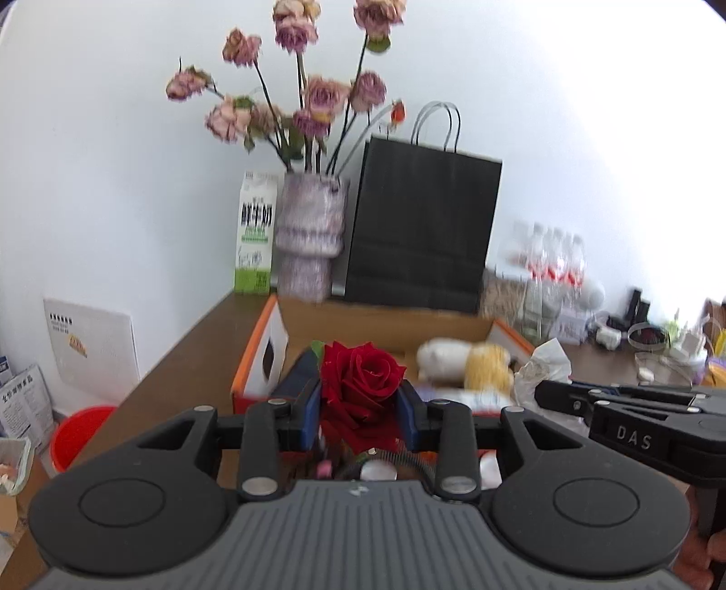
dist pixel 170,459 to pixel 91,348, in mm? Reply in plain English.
Around 1074 mm, point to point.

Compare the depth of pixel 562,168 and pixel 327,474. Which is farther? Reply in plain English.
My answer is pixel 562,168.

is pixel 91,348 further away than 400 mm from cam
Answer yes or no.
yes

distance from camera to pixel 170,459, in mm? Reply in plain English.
The depth is 62 mm.

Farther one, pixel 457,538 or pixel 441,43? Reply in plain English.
Pixel 441,43 is deeper.

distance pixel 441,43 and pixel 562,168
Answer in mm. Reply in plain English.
About 397 mm.

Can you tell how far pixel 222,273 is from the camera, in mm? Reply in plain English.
Roughly 732 mm.

